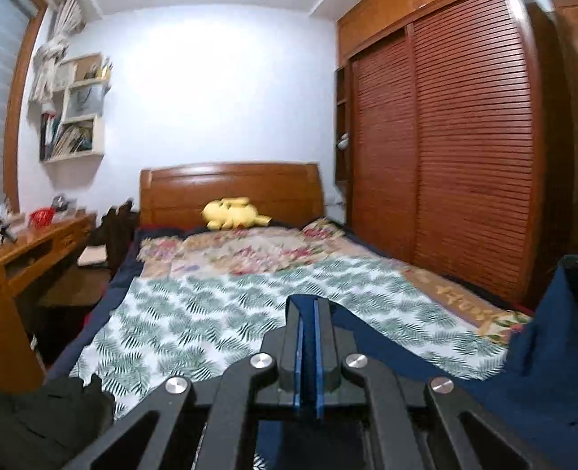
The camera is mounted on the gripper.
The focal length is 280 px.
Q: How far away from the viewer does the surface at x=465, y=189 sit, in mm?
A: Maybe 1010 millimetres.
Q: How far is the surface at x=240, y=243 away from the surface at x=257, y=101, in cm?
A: Best guess: 118.9 centimetres.
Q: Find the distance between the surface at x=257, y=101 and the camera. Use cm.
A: The camera is 206.7 centimetres from the surface at x=257, y=101.
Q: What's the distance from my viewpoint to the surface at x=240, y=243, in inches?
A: Looks like 67.7 inches.
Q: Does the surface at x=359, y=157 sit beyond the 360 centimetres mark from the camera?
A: no
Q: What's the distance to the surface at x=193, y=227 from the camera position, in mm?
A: 1934 millimetres from the camera.
